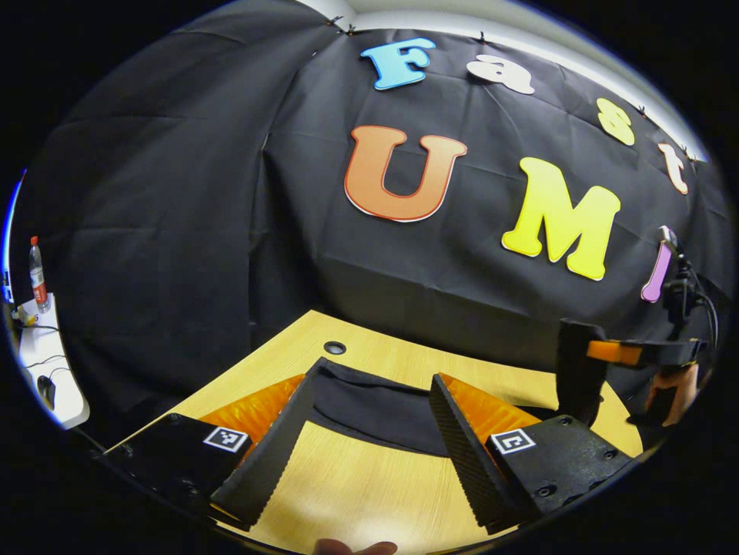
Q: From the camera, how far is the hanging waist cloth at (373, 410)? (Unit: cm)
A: It's about 36.5 cm away.
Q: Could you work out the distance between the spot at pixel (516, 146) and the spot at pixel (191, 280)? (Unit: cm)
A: Best guess: 99.0 cm.
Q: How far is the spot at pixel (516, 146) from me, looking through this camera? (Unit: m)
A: Looks like 0.468 m.
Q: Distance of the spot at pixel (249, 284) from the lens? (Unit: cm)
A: Looks like 74.6 cm.
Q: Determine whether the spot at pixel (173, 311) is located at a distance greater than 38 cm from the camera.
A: Yes
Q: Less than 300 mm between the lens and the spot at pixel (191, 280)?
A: No
